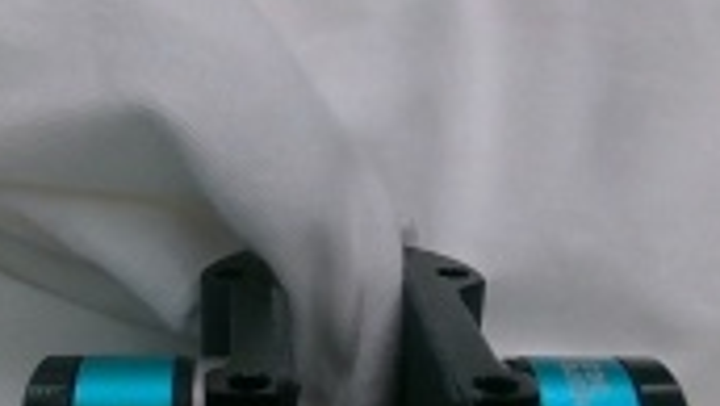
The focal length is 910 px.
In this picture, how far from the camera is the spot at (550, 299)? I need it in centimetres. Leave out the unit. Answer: 14.2
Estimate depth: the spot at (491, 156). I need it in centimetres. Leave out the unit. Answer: 15.4
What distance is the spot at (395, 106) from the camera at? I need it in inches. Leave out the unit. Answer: 6.0
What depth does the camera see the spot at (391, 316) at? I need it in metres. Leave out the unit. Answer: 0.101
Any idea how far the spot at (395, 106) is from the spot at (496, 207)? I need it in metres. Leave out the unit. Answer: 0.023
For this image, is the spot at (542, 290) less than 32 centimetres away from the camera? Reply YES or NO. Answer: YES
